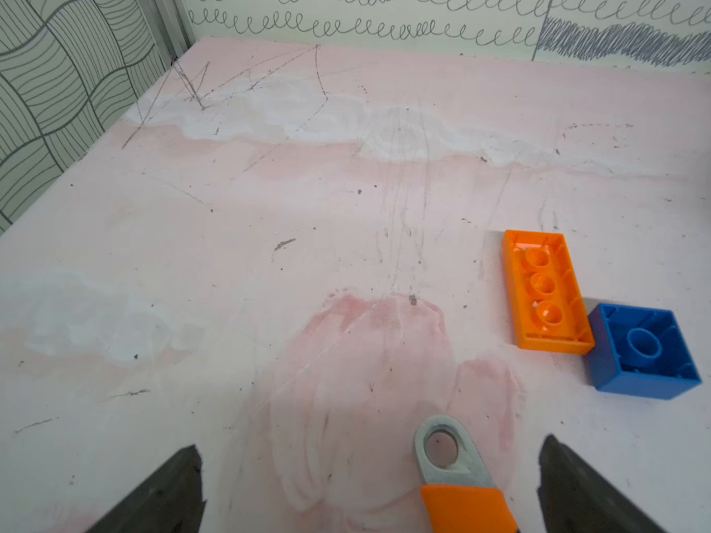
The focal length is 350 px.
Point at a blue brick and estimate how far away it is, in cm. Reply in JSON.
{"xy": [641, 362], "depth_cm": 14.6}
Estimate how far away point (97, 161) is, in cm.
25.0
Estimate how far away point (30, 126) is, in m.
0.270
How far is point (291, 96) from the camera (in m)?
0.299
